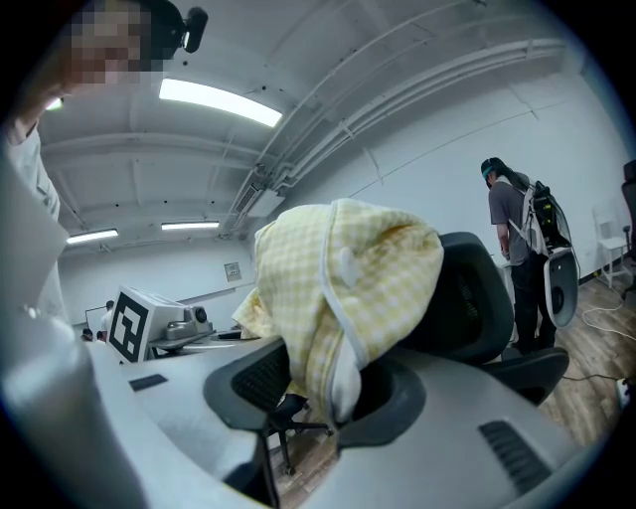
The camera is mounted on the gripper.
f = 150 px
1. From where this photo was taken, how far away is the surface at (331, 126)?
195.9 centimeters
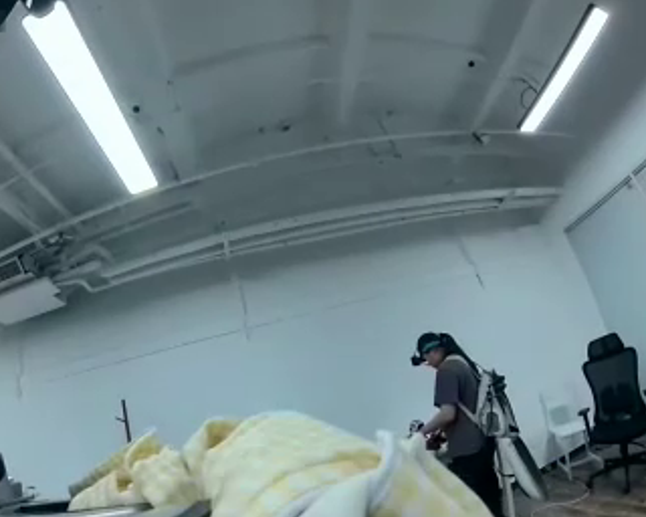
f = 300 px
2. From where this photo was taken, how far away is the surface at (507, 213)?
376.4 centimeters
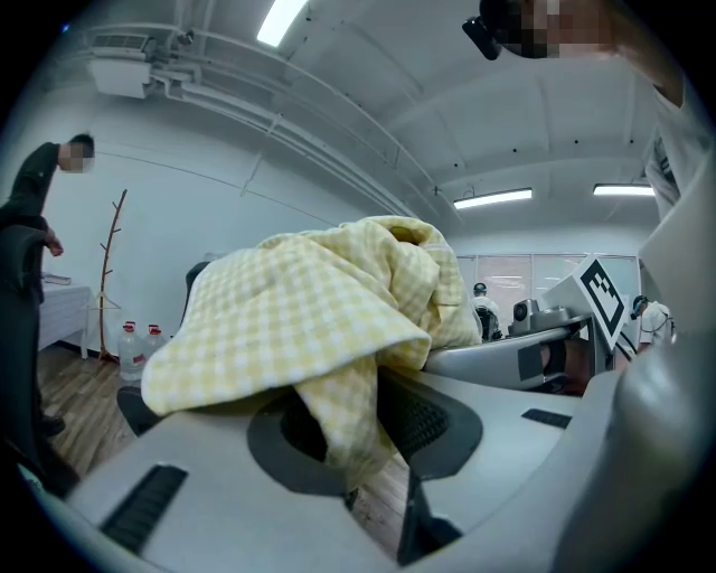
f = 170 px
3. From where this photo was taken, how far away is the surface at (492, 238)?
272.9 centimeters
